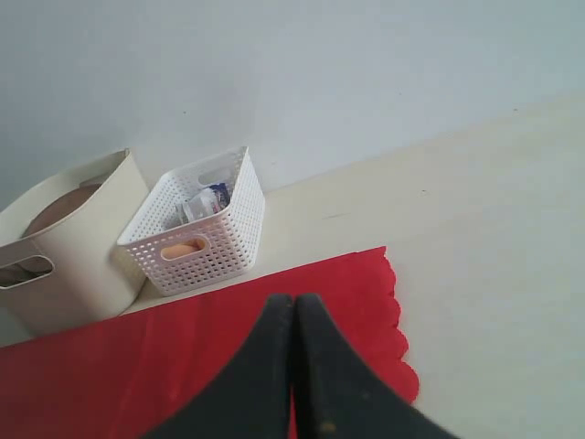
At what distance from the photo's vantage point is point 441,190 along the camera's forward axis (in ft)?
1.80

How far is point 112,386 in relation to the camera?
0.44 meters

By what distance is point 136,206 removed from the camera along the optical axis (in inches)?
24.48

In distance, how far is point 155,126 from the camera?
26.71 inches

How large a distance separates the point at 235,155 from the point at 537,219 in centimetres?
41.1

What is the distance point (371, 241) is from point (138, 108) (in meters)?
0.40

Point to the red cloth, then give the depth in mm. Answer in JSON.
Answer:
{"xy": [183, 366], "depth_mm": 427}

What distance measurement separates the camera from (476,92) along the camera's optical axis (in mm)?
644

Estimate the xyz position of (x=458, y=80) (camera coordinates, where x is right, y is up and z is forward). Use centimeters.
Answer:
(23.5, 17.0, 63.6)

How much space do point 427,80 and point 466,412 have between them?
46.1 centimetres

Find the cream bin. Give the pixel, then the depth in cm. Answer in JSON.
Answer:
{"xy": [72, 247], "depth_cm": 50.3}

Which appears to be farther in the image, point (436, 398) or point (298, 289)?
point (298, 289)

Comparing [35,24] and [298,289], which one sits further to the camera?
[35,24]

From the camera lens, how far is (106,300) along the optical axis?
542 millimetres

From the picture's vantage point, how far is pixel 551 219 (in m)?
0.43

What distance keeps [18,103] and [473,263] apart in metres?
0.65

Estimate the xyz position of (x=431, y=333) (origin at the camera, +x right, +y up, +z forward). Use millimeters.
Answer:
(115, -107, 368)

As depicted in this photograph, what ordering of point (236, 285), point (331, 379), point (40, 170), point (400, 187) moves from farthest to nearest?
point (40, 170) > point (400, 187) > point (236, 285) > point (331, 379)

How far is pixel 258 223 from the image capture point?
0.62m
